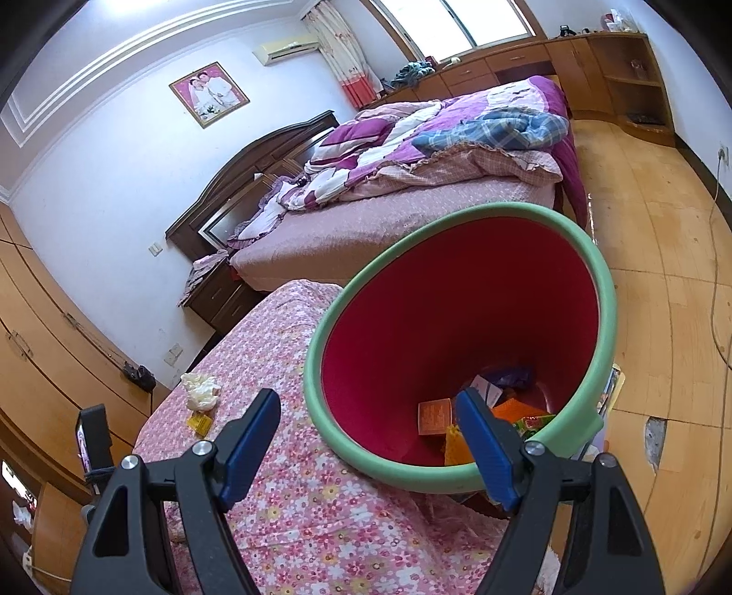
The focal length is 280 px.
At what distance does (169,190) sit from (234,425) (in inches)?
95.45

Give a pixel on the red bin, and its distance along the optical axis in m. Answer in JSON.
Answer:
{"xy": [457, 293], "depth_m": 0.308}

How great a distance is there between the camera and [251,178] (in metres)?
2.06

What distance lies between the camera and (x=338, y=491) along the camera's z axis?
155mm

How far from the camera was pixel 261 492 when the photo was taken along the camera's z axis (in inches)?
7.49

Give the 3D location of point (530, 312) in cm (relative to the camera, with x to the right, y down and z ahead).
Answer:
(18.0, -0.6, 27.4)

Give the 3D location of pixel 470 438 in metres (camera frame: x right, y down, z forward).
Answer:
(0.039, 0.046, 0.095)

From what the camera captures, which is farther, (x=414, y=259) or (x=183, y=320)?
(x=183, y=320)

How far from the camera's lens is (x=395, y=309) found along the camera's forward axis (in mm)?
309

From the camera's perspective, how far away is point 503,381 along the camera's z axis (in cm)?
34.3

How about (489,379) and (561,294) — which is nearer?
(561,294)

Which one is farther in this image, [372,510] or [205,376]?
[205,376]

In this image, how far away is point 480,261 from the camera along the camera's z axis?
0.27 metres

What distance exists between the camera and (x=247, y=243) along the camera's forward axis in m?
1.82

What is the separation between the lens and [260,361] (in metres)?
0.34

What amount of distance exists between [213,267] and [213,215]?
20.31 inches

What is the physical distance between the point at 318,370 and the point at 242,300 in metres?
1.85

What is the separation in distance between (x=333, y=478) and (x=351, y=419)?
5.8 cm
